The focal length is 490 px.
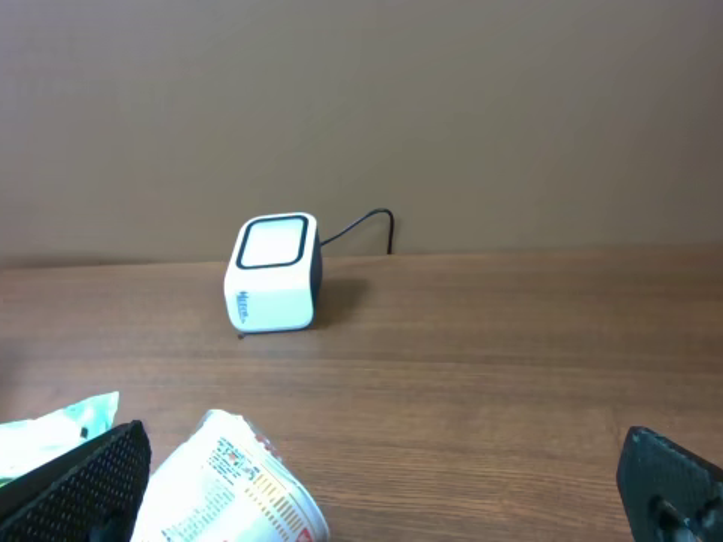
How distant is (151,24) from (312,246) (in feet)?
1.082

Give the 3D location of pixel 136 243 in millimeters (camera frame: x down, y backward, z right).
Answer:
(-41, -730, -329)

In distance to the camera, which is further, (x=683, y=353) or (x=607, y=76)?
(x=607, y=76)

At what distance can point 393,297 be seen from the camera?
1.778 feet

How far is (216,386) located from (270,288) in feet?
0.347

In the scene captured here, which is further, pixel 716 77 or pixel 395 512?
pixel 716 77

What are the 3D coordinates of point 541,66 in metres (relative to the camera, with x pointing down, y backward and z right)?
(-0.215, -0.502, 0.190)

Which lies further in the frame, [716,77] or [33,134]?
[33,134]

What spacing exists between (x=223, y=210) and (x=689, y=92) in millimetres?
565

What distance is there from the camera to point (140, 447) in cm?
9.4

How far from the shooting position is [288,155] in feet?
2.014

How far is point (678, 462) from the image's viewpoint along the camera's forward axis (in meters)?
0.075

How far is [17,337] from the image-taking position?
0.580m

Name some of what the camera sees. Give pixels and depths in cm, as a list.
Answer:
- scanner (274, 271): 49.3 cm
- noodle cup (231, 482): 23.4 cm

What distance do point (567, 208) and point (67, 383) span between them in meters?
0.562

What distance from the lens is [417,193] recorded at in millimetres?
598

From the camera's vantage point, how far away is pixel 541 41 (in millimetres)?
491

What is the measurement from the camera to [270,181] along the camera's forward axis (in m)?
0.636
